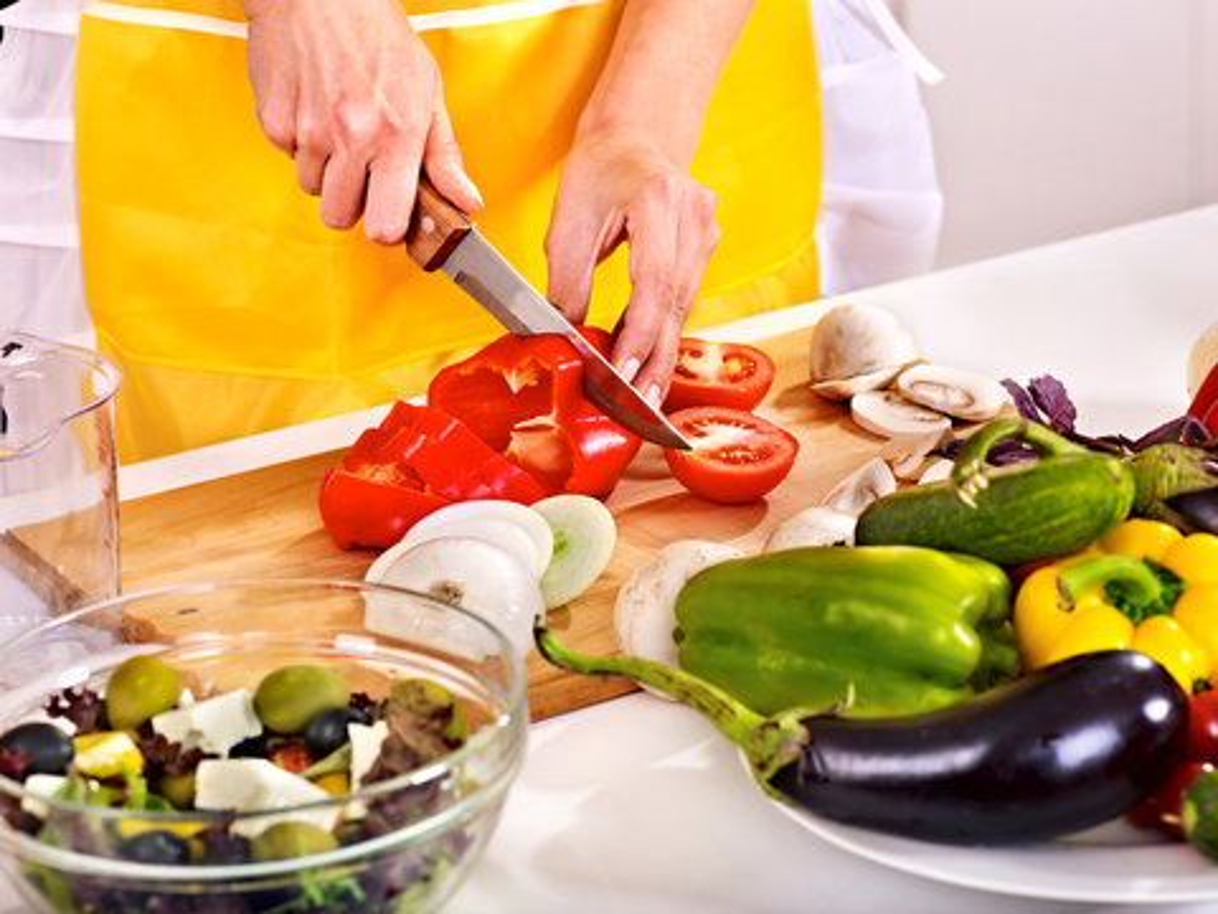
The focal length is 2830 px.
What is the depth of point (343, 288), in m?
1.671
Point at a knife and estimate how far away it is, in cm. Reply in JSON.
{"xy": [523, 308], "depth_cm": 144.6}
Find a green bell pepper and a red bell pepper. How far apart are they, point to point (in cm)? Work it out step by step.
Green bell pepper: pixel (848, 628), depth ≈ 114.7 cm
Red bell pepper: pixel (412, 476), depth ≈ 141.7 cm
Difference across the image ≈ 20.4 cm
Depth difference = 141.7 − 114.7 = 27.0 cm
Total distance = √(difference across the image² + depth difference²) = √(20.4² + 27.0²) = 33.8 cm
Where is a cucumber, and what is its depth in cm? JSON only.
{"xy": [1008, 506], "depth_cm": 117.1}
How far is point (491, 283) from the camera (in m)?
1.440
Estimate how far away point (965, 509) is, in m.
1.178
